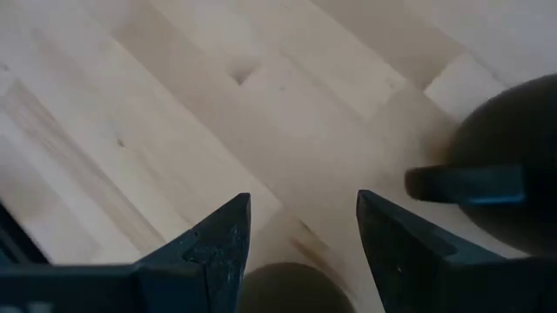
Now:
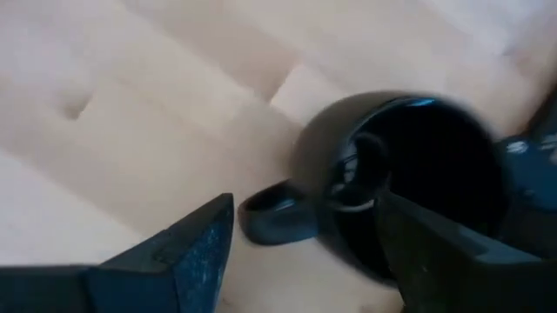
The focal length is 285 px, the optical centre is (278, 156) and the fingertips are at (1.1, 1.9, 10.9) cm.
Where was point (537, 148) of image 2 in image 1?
out of view
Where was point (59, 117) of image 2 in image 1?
[230, 81]
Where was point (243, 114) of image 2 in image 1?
[395, 100]
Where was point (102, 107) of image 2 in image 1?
[266, 77]
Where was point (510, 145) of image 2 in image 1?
out of view
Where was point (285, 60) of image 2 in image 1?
[445, 53]
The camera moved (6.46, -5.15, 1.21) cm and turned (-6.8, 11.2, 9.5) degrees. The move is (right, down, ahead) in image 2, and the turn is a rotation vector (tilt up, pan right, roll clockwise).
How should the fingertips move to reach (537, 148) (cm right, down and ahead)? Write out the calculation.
Match in image 1: out of view, so can't triangulate
Depth ≈ 21.1 cm
Right of the camera ≈ 19.5 cm
Down from the camera ≈ -0.6 cm
Offset = (right, down, depth) − fingertips = (19.5, -0.6, 21.1) − (1.1, 1.9, 10.9) = (18.4, -2.5, 10.2) cm
Is that point where the fingertips would close? no
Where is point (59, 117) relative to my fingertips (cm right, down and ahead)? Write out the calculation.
Match in image 1: (230, 81)
Lens distortion: small
Corrected for the turn = (230, 81) rotated by (6.8, -11.2, -9.5) degrees = (151, 53)
Parallax in x = 151 − 59 = 92 px
Pixels from centre = 151 − 278 = -127 px
Depth = (focal length × move right − pixels from centre × move ahead) / parallax = (285 × 6.46 − (-127) × 1.21) / 92 = (1841.1 − (-153.67)) / 92 = 1994.77 / 92 = 21.7 cm
Right of the camera ≈ -16.9 cm
Down from the camera ≈ -3.0 cm
Offset = (right, down, depth) − fingertips = (-16.9, -3.0, 21.7) − (1.1, 1.9, 10.9) = (-18.0, -4.9, 10.8) cm
Is that point where the fingertips would close? no
